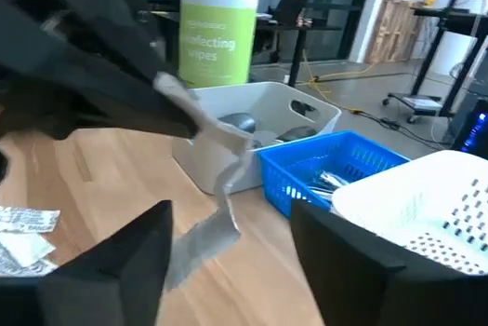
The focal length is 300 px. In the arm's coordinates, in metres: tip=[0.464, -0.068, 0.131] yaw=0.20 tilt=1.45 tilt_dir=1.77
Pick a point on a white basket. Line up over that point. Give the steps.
White basket: pixel (423, 204)
Spot straight below the gripper: below the picture
Offset right in the picture ≈ 0.213 m
Offset up in the picture ≈ 0.161 m
Picture right, in the arm's axes = (cos(yaw), sin(yaw)) = (cos(0.20), sin(0.20)) = (0.980, 0.199)
Picture up, in the arm's axes = (-sin(yaw), cos(yaw)) = (-0.199, 0.980)
Move = offset right × picture right + offset up × picture up = 0.213 × (0.980, 0.199) + 0.161 × (-0.199, 0.980) = (0.177, 0.200) m
Goal = tip + move = (0.464, -0.068) + (0.177, 0.200) = (0.641, 0.132) m
Distance to move = √(0.177² + 0.200²) = 0.267 m
Lined up already (within 0.02 m)? 0.267 ≥ 0.02, so no
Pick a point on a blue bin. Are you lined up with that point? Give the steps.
Blue bin: pixel (341, 153)
Spot straight below the gripper: below the picture
Offset right in the picture ≈ 0.165 m
Offset up in the picture ≈ 0.258 m
Picture right, in the arm's axes = (cos(yaw), sin(yaw)) = (cos(0.20), sin(0.20)) = (0.980, 0.199)
Picture up, in the arm's axes = (-sin(yaw), cos(yaw)) = (-0.199, 0.980)
Move = offset right × picture right + offset up × picture up = 0.165 × (0.980, 0.199) + 0.258 × (-0.199, 0.980) = (0.110, 0.286) m
Goal = tip + move = (0.464, -0.068) + (0.110, 0.286) = (0.574, 0.218) m
Distance to move = √(0.110² + 0.286²) = 0.306 m
Lined up (within 0.02 m)? 0.306 ≥ 0.02, so no
